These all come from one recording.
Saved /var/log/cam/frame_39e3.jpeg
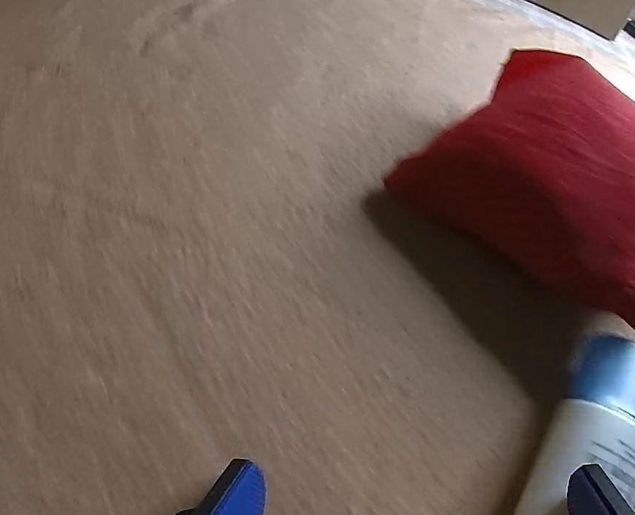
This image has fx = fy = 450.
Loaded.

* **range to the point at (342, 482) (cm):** 11.9
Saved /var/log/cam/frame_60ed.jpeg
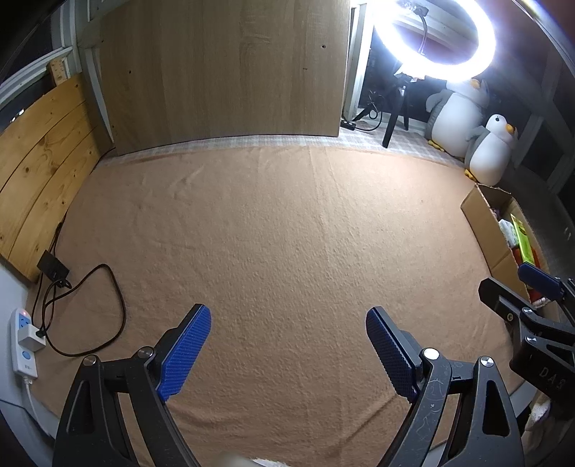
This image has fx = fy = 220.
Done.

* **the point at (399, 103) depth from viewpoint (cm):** 38.8
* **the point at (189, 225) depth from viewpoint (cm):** 29.5
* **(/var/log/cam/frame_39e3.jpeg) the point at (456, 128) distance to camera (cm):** 15.6
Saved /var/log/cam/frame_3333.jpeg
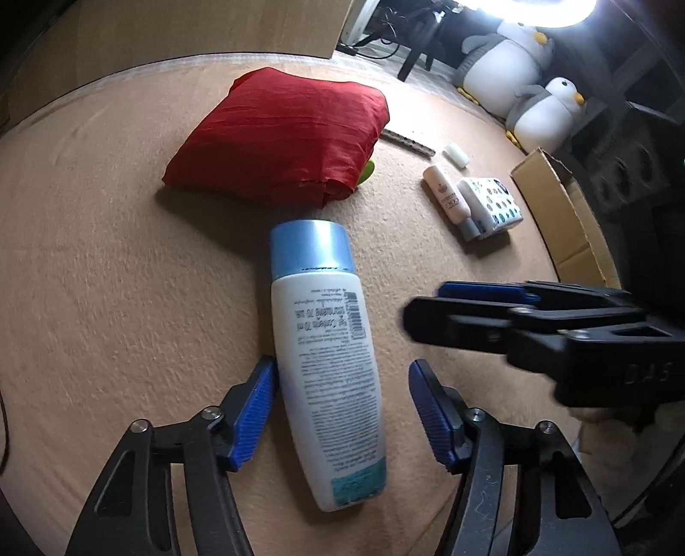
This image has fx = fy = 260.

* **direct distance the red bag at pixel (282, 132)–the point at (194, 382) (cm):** 13.4
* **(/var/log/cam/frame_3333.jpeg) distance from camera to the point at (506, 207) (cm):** 20.3
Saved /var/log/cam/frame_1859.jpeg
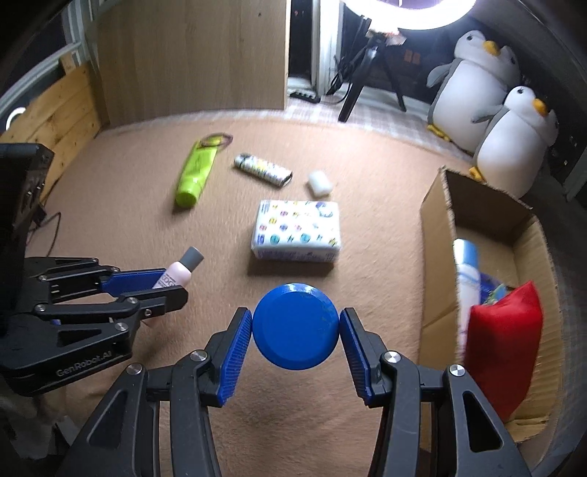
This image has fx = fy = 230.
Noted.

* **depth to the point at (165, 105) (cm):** 38.3
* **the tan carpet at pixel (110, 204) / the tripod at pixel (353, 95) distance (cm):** 43.8
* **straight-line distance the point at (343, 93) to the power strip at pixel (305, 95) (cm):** 9.1
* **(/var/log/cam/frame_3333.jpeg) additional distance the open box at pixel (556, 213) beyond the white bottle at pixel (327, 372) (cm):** 13.9
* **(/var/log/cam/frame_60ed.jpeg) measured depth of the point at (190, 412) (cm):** 16.3
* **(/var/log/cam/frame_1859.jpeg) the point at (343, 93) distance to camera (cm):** 40.2
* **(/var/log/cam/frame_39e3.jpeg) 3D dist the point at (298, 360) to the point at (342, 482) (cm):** 3.9
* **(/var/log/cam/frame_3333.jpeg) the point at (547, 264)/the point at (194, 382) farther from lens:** point at (547, 264)
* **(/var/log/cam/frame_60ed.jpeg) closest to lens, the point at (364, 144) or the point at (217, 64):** point at (217, 64)
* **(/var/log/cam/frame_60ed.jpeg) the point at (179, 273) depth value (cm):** 25.3
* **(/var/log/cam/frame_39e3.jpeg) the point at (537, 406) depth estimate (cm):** 13.6
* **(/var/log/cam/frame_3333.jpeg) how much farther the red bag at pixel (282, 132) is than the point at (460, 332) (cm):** 2.7
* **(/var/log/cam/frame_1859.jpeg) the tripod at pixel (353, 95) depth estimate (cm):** 31.1
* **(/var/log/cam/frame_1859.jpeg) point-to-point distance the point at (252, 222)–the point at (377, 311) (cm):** 15.1
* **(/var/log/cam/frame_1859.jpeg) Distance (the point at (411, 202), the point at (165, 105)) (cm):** 54.7
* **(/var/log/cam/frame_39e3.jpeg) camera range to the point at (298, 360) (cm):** 13.7
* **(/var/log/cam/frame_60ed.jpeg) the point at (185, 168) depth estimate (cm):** 36.7
